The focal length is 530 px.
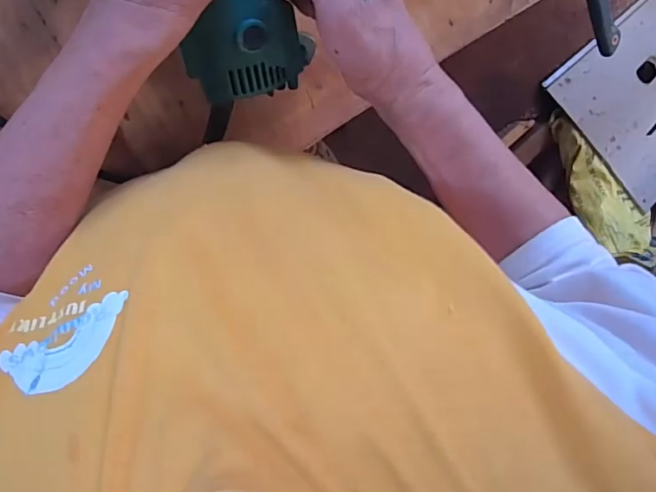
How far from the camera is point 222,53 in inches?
12.62

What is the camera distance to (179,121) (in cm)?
38.7

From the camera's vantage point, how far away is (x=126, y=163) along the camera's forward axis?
0.39 meters

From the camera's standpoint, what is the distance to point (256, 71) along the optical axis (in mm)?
333

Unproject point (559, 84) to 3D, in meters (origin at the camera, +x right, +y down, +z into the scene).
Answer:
(0.814, -0.543, 1.671)

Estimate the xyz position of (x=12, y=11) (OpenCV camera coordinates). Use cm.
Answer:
(-21.1, -15.6, 28.7)

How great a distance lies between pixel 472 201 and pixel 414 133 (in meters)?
0.06

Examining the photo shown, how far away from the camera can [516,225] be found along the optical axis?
0.33 m

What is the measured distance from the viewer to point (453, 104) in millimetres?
316

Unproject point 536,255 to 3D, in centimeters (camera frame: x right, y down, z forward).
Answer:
(13.7, 0.8, 33.2)

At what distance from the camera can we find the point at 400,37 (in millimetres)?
299

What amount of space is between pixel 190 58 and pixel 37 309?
0.640ft

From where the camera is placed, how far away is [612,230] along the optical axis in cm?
155.4

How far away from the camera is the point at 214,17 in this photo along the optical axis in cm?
30.8
